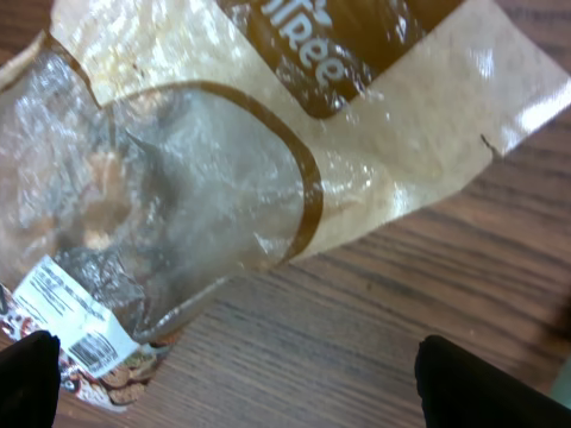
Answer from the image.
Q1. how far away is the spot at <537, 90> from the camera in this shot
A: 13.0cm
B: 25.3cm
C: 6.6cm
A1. A

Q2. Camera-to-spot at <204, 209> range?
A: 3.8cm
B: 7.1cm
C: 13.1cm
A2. C

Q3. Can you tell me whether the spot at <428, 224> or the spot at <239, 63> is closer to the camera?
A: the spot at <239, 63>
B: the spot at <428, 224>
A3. A

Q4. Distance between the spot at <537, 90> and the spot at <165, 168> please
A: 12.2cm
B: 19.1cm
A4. A

